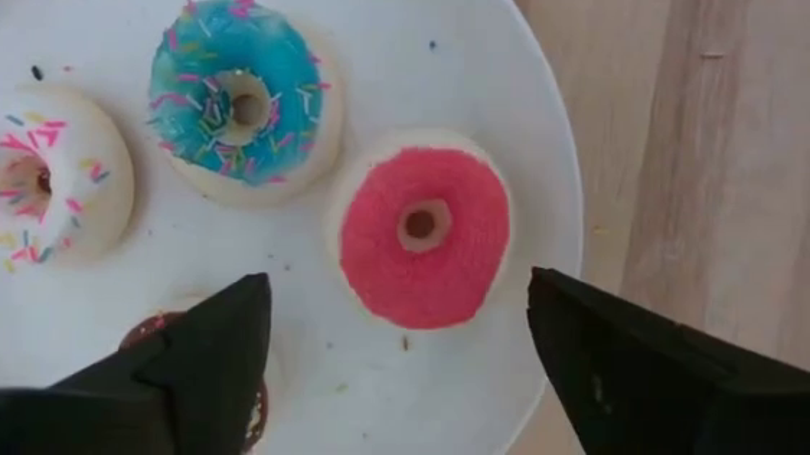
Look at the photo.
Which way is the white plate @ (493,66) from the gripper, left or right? right
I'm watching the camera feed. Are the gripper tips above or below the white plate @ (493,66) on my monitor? below
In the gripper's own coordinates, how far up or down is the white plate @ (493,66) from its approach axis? up by 47 millimetres
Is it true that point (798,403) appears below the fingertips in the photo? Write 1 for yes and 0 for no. 1
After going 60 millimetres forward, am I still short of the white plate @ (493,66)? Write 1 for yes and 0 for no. 0
